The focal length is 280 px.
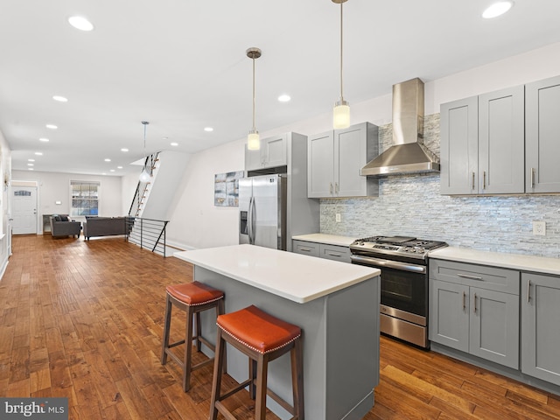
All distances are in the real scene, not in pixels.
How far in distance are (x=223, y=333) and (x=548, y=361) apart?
231cm

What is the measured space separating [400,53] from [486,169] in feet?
4.27

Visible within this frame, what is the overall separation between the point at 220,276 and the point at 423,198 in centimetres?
239

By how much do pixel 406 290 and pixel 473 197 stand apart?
1.18 meters

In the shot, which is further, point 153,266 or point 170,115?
point 153,266

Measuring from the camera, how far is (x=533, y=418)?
1.80m

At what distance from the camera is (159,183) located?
26.1 feet

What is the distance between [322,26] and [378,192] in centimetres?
206

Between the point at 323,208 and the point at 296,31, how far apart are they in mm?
2523

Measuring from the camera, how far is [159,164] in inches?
296

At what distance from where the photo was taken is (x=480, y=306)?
2322 mm

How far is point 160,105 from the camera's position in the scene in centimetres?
402

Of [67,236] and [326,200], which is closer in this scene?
[326,200]

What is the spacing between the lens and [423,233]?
3229 mm

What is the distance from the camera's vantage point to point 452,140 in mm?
2746

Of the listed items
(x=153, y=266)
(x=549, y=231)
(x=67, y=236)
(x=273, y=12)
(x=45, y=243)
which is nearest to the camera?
(x=273, y=12)

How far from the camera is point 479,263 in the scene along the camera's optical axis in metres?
2.30

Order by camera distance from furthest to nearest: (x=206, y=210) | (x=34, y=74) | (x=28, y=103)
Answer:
(x=206, y=210) > (x=28, y=103) > (x=34, y=74)

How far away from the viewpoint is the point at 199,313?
2.56 m

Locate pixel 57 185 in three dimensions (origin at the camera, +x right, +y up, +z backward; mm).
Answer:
(-9741, 1091, -12438)

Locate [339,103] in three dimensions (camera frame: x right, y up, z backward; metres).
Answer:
(0.40, 0.72, -1.91)

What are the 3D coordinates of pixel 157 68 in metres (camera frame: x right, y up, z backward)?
(-1.25, 1.45, -2.92)

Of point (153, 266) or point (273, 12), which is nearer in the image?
point (273, 12)
